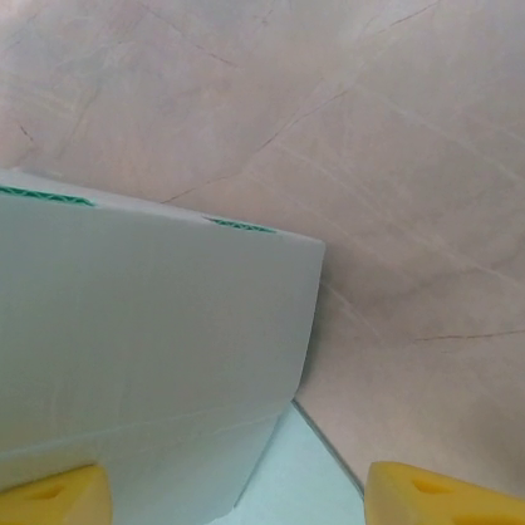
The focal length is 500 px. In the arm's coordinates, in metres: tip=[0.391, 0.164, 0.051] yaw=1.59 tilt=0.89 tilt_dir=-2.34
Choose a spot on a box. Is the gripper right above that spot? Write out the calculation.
Box: pixel (57, 327)
Spot straight below the gripper: (341, 457)
Gap right in the image: about -0.004 m
Gap up in the image: about 0.029 m
Image right, in the arm's axes = (cos(yaw), sin(yaw)) = (cos(1.59), sin(1.59)) = (-0.019, 1.000)
Image up, in the arm's axes = (-sin(yaw), cos(yaw)) = (-1.000, -0.019)
Move = gap right * image right + gap up * image up = -0.004 * (-0.019, 1.000) + 0.029 * (-1.000, -0.019) = (-0.029, -0.005) m
Target = tip + move = (0.391, 0.164) + (-0.029, -0.005) = (0.362, 0.159) m
Distance to move = sqrt((-0.029)^2 + (-0.005)^2) = 0.029 m
Lined up (within 0.02 m)? 0.029 >= 0.02, so no
